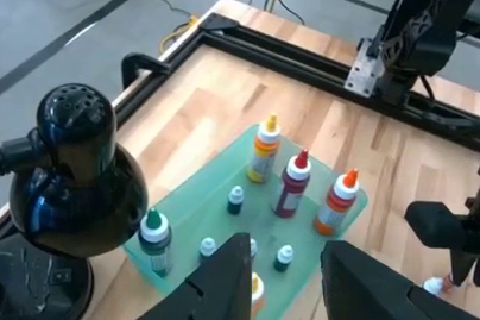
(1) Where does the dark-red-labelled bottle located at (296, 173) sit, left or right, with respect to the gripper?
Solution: Right
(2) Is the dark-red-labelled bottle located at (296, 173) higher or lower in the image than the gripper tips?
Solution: Higher
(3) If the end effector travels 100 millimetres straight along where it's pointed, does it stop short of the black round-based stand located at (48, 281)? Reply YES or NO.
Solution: YES
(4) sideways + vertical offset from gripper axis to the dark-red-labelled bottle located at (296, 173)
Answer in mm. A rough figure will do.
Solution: Right by 36 millimetres; down by 88 millimetres
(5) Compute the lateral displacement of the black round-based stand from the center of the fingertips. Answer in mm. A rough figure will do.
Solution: Left by 227 millimetres
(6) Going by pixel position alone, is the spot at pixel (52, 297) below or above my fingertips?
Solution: Below
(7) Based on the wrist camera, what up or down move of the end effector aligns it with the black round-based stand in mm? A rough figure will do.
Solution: Down by 174 millimetres
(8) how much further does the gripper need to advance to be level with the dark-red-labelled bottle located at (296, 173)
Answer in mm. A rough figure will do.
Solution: 338 millimetres
